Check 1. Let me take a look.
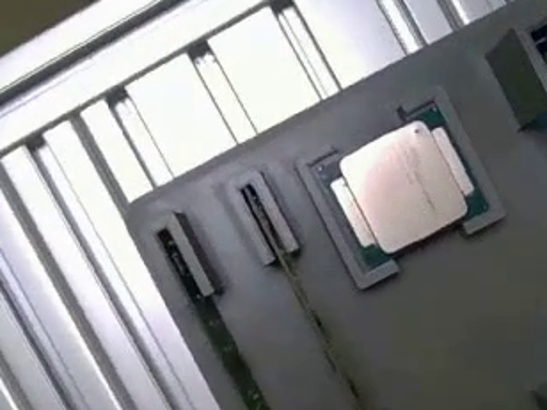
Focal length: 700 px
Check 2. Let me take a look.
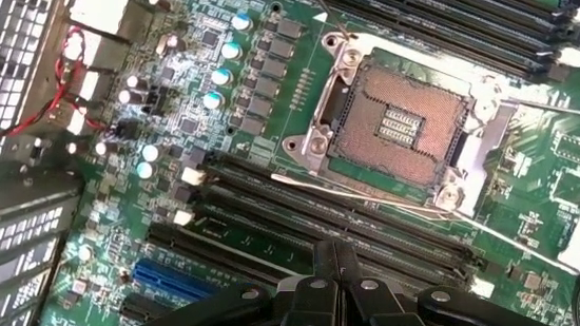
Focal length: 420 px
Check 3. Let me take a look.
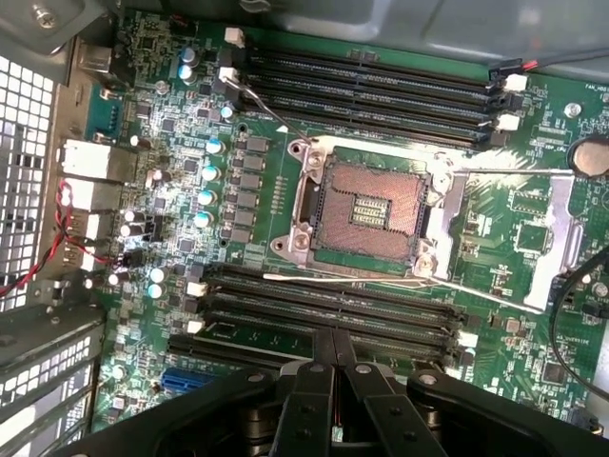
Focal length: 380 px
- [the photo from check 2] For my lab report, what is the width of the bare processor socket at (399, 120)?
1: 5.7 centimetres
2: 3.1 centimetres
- 1
